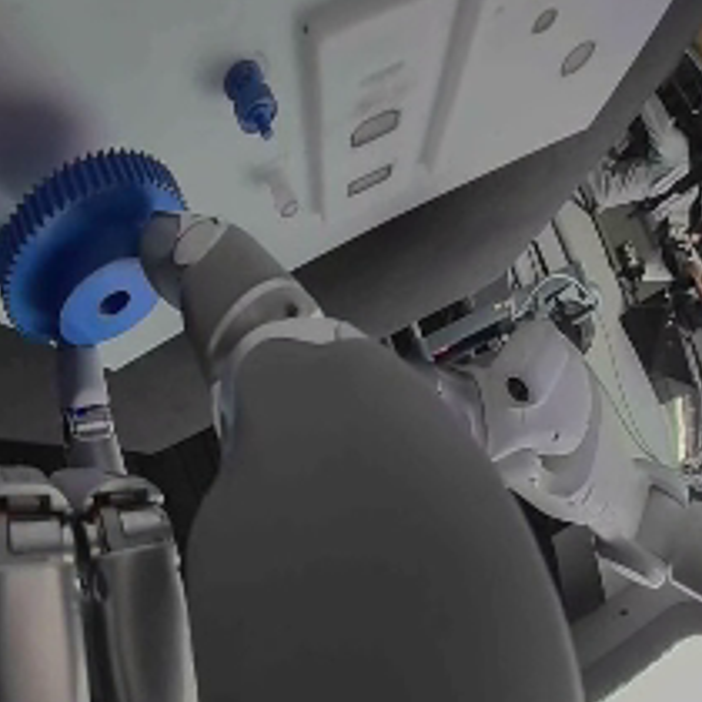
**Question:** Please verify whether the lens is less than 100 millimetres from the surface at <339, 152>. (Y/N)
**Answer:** N.

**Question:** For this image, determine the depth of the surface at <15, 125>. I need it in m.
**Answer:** 0.098 metres from the camera.

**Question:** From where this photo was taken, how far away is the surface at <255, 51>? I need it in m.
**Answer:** Approximately 0.135 metres.

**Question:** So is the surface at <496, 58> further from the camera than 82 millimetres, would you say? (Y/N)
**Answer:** Y.

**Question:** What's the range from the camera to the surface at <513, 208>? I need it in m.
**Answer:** Its depth is about 0.438 metres.

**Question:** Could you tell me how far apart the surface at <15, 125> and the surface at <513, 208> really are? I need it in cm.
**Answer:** I get 42.6 centimetres.

